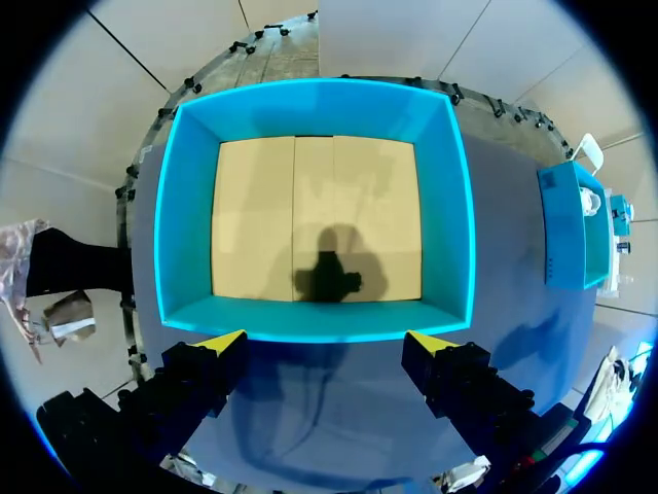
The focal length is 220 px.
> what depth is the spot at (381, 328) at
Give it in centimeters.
around 21.8 centimeters
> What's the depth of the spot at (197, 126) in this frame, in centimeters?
around 25.1 centimeters
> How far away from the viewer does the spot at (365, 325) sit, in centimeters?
around 23.0 centimeters
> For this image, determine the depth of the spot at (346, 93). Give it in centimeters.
around 22.4 centimeters
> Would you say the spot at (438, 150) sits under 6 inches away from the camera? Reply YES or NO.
NO
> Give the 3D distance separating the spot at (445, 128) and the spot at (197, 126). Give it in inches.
around 14.1 inches
